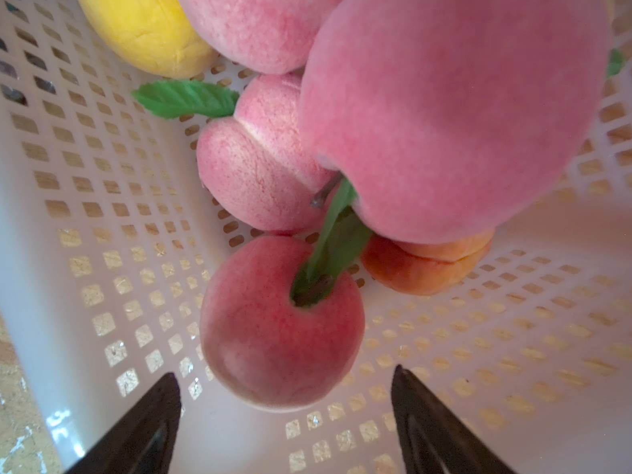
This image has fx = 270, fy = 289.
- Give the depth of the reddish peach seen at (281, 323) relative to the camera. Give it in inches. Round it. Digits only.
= 4
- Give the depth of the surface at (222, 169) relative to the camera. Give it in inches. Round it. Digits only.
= 5
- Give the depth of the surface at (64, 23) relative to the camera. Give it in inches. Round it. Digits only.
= 5
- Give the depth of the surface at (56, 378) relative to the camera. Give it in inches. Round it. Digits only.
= 3
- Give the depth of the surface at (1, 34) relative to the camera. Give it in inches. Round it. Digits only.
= 4
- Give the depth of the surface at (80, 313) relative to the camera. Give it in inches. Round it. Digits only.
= 3
